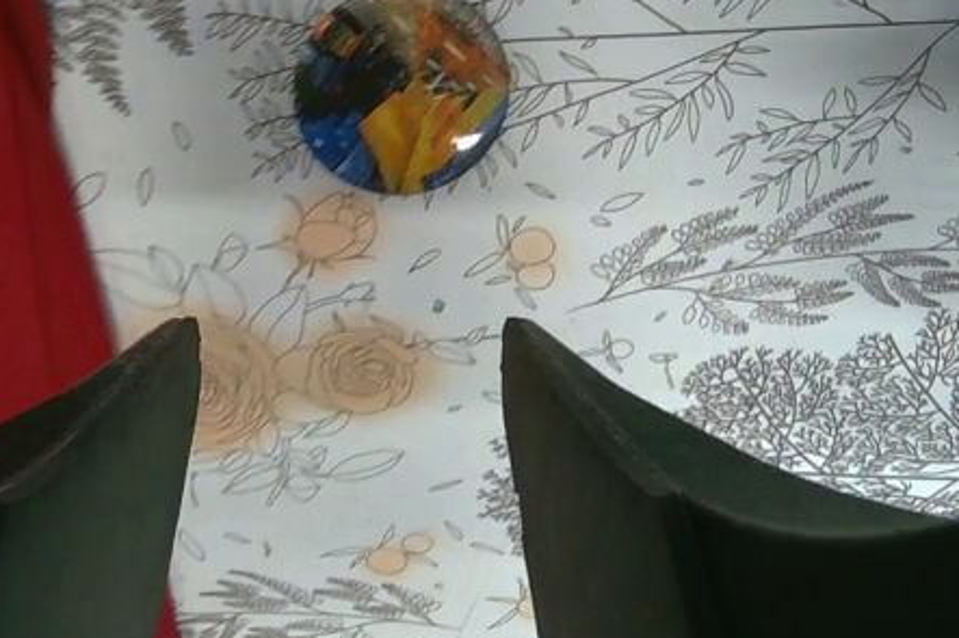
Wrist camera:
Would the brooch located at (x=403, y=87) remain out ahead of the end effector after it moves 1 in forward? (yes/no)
yes
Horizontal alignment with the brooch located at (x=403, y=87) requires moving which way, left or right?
right
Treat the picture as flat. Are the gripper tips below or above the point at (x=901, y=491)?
above
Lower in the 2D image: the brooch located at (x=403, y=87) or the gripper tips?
the gripper tips
